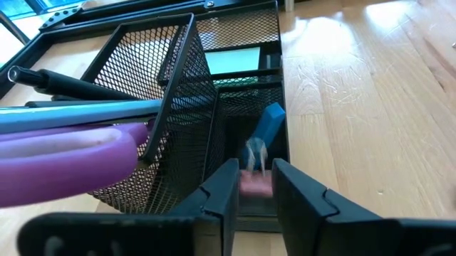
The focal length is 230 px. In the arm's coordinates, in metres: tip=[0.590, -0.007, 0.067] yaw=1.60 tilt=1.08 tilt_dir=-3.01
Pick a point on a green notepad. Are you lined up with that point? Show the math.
Green notepad: pixel (231, 60)
Where the gripper would land if lowered vertically: (262, 214)
Offset right in the image: about -0.015 m
Offset up in the image: about 0.162 m
Image right, in the arm's axes = (cos(yaw), sin(yaw)) = (cos(1.60), sin(1.60)) = (-0.029, 1.000)
Image up, in the arm's axes = (-sin(yaw), cos(yaw)) = (-1.000, -0.029)
Move = offset right * image right + offset up * image up = -0.015 * (-0.029, 1.000) + 0.162 * (-1.000, -0.029) = (-0.162, -0.020) m
Target = tip + move = (0.590, -0.007) + (-0.162, -0.020) = (0.428, -0.027) m
Distance to move = sqrt((-0.162)^2 + (-0.020)^2) = 0.163 m
Lined up (within 0.02 m)? 0.163 >= 0.02, so no
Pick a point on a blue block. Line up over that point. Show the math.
Blue block: pixel (268, 122)
Where the gripper would land if lowered vertically: (262, 214)
Offset right in the image: about 0.012 m
Offset up in the image: about 0.051 m
Image right, in the arm's axes = (cos(yaw), sin(yaw)) = (cos(1.60), sin(1.60)) = (-0.029, 1.000)
Image up, in the arm's axes = (-sin(yaw), cos(yaw)) = (-1.000, -0.029)
Move = offset right * image right + offset up * image up = 0.012 * (-0.029, 1.000) + 0.051 * (-1.000, -0.029) = (-0.051, 0.011) m
Target = tip + move = (0.590, -0.007) + (-0.051, 0.011) = (0.539, 0.004) m
Distance to move = sqrt((-0.051)^2 + 0.011^2) = 0.052 m
Already lined up (within 0.02 m)? 0.052 >= 0.02, so no
